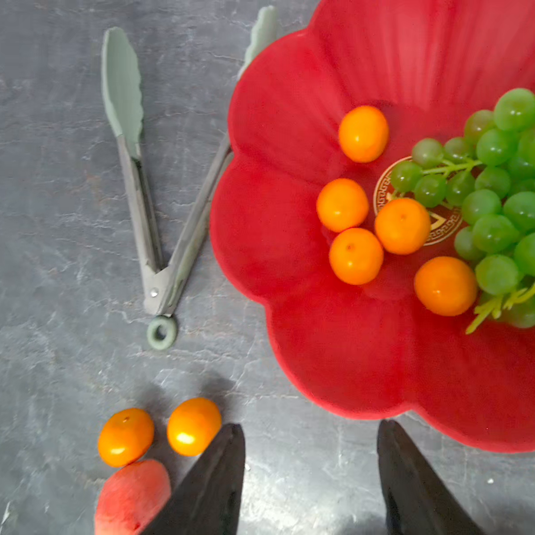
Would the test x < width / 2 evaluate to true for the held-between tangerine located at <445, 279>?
no
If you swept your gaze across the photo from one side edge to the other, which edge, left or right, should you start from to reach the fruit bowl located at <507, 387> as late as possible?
left
